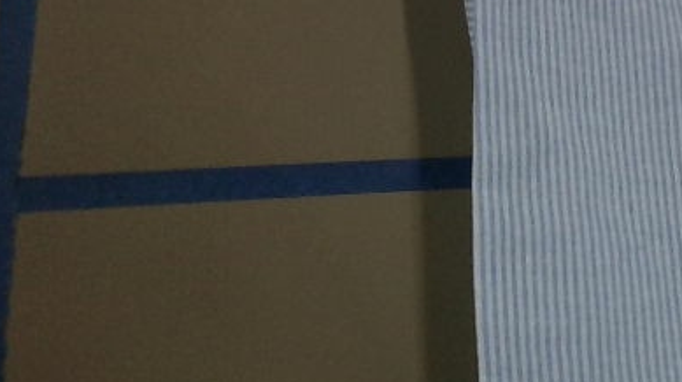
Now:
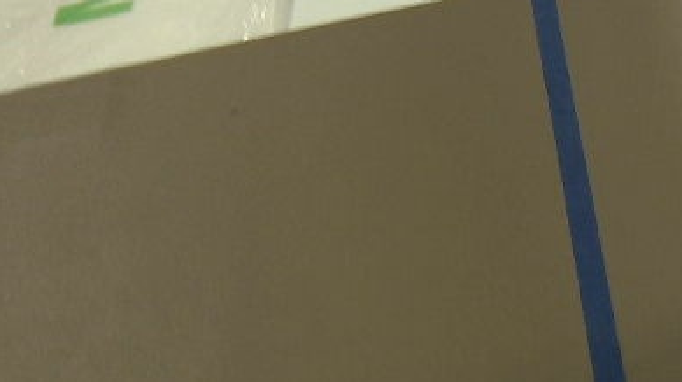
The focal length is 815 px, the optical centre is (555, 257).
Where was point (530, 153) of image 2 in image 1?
out of view
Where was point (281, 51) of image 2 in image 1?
out of view
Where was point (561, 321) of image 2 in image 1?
out of view
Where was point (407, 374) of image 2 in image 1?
out of view
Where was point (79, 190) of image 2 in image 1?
out of view
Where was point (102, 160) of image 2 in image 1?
out of view
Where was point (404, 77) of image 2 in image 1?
out of view
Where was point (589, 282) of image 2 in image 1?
out of view
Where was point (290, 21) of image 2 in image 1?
out of view
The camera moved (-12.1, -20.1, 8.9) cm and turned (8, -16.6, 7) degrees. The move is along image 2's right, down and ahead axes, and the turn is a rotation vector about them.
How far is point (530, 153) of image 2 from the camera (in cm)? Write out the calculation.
Match in image 1: out of view, so can't triangulate
Depth by eye ≈ 30.6 cm
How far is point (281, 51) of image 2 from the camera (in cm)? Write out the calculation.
Match in image 1: out of view, so can't triangulate
Depth by eye ≈ 35.2 cm
